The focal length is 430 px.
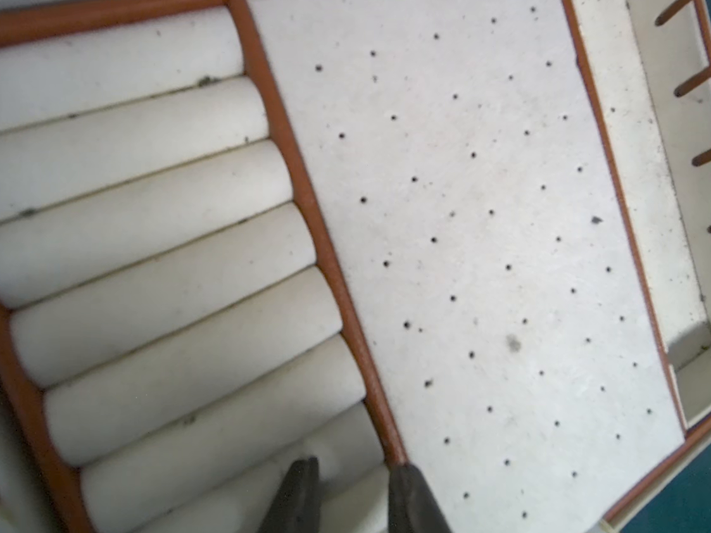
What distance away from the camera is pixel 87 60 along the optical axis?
0.076 meters

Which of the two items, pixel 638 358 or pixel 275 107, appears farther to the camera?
pixel 638 358

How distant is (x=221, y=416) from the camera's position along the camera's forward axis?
0.277ft

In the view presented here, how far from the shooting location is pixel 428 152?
0.102 metres

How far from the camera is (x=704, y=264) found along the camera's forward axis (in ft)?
0.520

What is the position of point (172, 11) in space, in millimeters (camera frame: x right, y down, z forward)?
(-36, -47, 81)

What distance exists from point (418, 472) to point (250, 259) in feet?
0.176

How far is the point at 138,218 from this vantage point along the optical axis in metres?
0.079

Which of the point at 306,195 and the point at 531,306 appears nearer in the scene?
the point at 306,195

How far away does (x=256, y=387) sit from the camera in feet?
0.288

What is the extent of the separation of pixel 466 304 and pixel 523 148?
0.042 m

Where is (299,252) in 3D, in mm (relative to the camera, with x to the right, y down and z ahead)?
(-12, -3, 90)

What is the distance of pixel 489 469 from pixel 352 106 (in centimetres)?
8.9

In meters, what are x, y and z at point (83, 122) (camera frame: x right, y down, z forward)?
(-0.050, -0.025, 0.076)

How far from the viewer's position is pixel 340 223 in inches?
3.68

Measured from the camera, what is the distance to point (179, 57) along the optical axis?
0.082 metres

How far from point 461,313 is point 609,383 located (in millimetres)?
54

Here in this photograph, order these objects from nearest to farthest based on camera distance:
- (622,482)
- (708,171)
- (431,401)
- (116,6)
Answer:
(116,6), (431,401), (622,482), (708,171)

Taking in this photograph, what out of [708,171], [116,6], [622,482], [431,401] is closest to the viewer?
[116,6]

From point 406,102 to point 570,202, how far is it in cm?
5.5

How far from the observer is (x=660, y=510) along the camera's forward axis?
0.730 ft

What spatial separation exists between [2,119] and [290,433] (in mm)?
75
